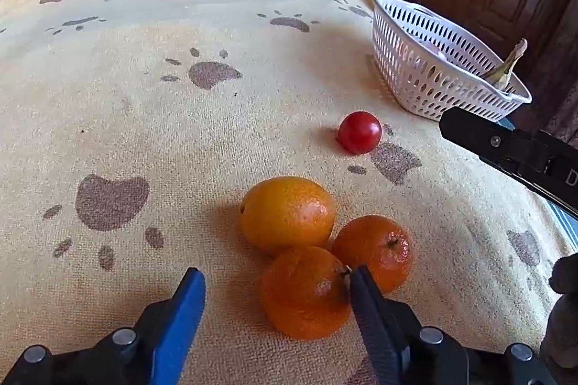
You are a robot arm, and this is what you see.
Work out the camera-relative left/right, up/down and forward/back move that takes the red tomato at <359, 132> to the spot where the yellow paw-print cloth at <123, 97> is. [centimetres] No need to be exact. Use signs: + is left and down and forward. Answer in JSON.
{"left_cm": 17, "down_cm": -3, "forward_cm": 0}
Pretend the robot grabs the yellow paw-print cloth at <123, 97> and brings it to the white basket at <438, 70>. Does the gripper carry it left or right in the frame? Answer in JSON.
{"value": "right"}
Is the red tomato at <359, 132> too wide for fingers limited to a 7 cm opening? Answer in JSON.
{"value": false}
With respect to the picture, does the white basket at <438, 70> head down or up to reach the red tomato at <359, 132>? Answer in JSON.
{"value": "down"}
